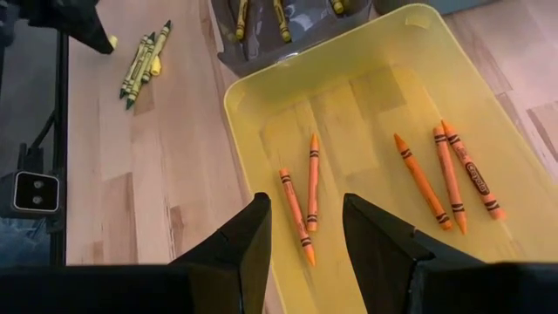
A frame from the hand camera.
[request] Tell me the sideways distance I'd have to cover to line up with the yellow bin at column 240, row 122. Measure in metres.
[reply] Left by 0.052 metres
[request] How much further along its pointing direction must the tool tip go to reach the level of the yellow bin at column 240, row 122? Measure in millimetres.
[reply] 161 millimetres
